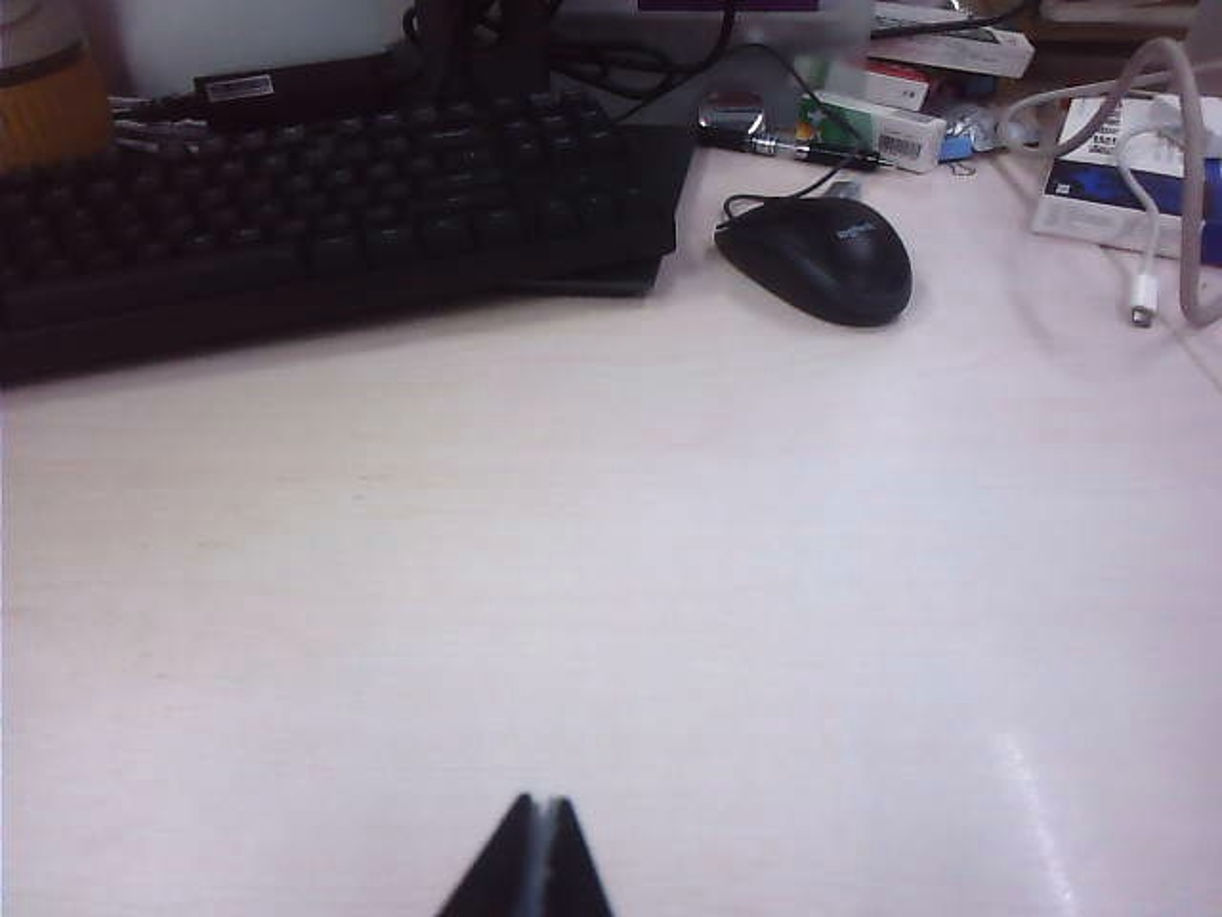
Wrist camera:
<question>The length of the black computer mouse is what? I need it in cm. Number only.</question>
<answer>8.5</answer>
